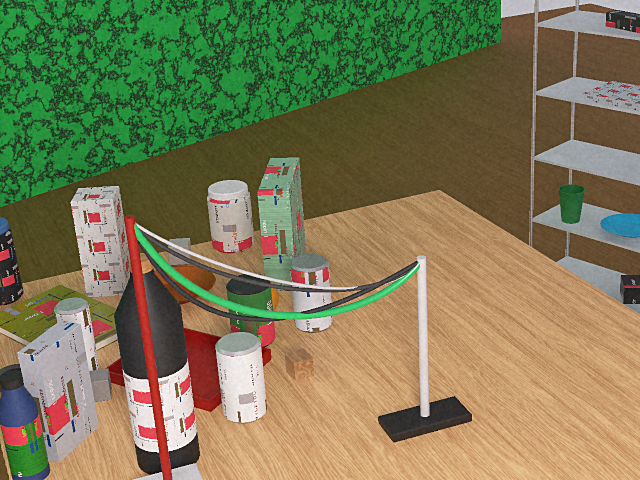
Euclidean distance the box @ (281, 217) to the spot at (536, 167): 2.79 meters
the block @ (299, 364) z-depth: 1.60 meters
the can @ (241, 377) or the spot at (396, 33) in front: the can @ (241, 377)
